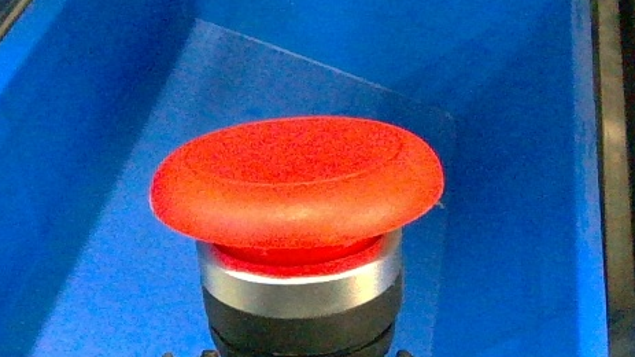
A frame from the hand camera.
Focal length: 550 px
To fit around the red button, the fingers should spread 4 centimeters.
